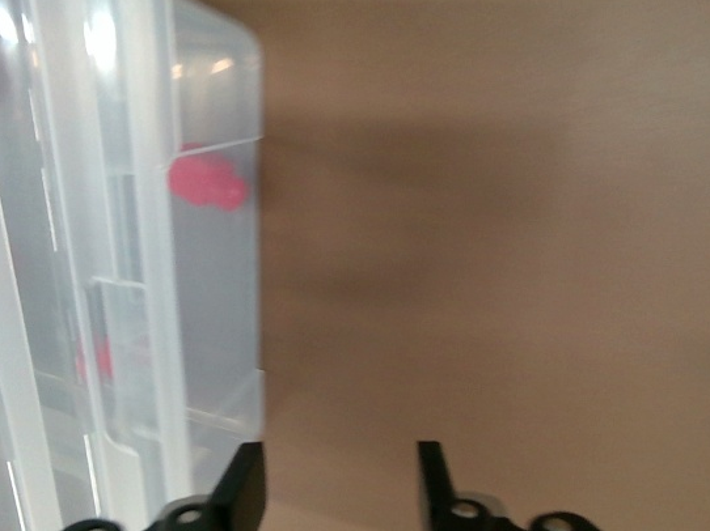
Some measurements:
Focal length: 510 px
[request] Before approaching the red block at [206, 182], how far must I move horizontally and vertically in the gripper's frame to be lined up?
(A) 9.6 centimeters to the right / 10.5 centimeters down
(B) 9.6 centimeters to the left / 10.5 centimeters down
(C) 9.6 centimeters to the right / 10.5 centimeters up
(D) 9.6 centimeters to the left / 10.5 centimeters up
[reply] (D)
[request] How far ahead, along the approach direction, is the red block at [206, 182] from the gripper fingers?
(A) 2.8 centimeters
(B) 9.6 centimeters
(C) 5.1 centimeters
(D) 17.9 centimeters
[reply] (D)
